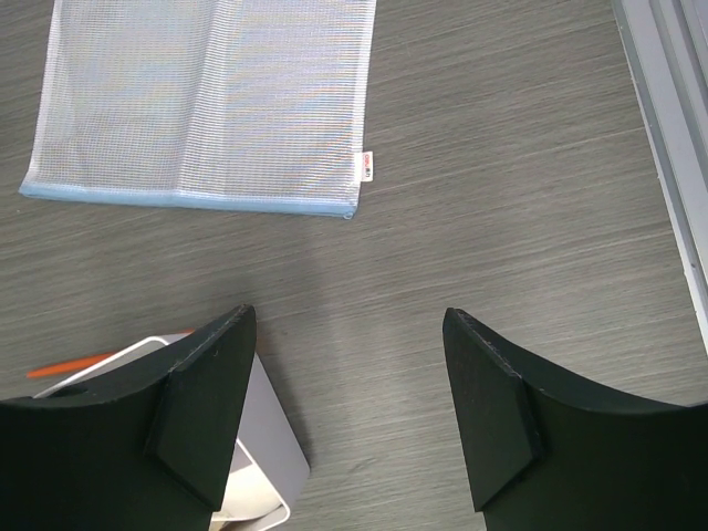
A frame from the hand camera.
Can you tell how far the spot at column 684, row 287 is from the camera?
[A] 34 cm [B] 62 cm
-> A
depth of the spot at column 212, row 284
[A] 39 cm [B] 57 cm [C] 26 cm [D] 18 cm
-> A
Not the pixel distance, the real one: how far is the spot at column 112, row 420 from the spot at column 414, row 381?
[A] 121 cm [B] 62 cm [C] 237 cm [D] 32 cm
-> D
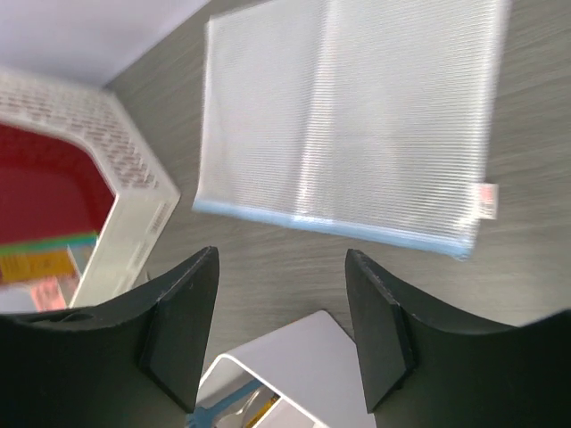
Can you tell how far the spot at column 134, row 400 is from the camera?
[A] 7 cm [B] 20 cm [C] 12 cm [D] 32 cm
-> A
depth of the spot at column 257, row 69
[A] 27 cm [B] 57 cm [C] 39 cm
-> C
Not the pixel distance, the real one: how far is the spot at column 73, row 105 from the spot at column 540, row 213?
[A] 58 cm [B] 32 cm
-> A
